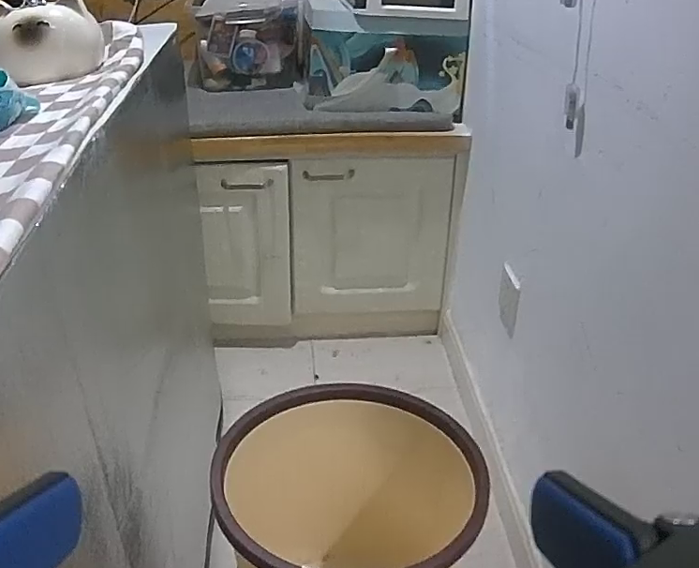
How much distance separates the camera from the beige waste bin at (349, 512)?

Around 0.8 metres.

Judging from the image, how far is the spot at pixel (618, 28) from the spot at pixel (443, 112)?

Around 0.7 metres.

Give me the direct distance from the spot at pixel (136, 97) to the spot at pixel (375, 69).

Around 0.7 metres.

